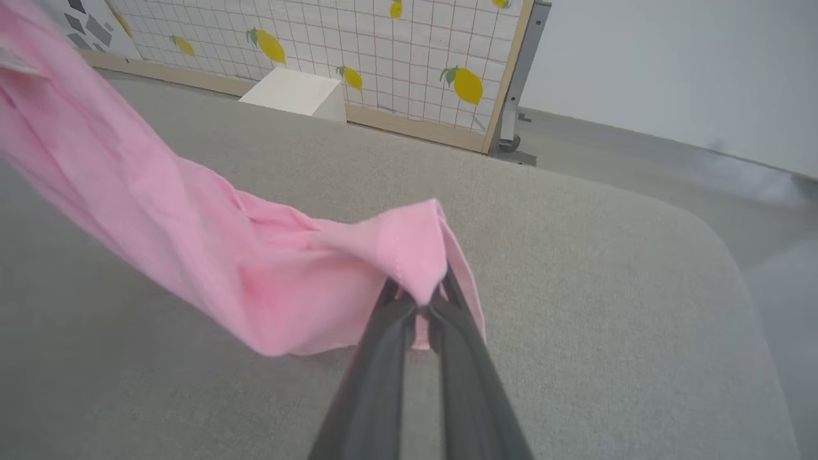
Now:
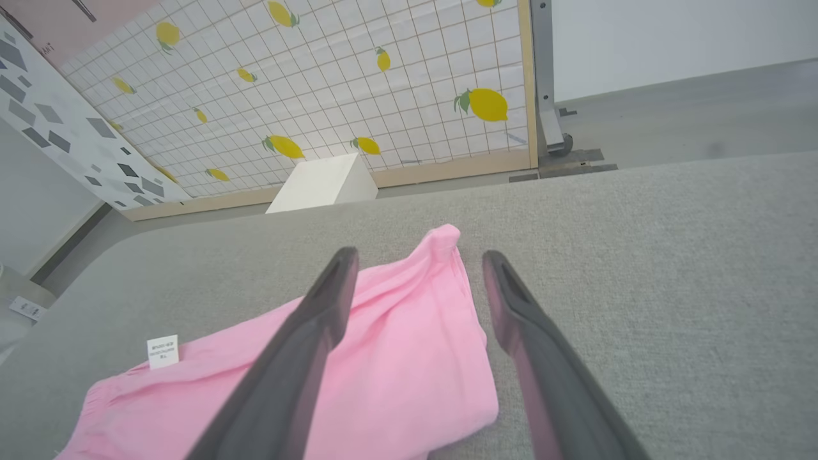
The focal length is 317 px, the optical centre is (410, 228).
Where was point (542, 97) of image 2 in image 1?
[510, 97]
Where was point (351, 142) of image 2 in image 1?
[338, 68]
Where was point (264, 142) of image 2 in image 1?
[249, 33]
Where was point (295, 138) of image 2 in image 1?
[283, 42]
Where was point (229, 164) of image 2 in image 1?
[200, 39]
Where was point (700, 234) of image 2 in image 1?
[563, 215]
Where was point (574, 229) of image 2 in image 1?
[500, 191]
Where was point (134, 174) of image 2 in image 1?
[81, 8]
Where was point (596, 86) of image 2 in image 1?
[551, 106]
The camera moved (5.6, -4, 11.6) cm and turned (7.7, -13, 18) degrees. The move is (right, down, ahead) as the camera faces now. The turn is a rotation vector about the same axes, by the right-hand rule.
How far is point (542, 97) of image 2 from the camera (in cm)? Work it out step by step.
Match in image 1: (510, 97)
Lens distortion: small
Without the rotation = (510, 97) rotated by (-7.7, 13, -18) degrees = (545, 99)
Shift in x = 545 - 542 = 3 px, too small to triangulate
Depth ≈ 78.2 cm
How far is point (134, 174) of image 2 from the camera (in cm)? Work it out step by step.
Match in image 1: (81, 8)
Lens distortion: too large to triangulate
Depth ≈ 115.6 cm
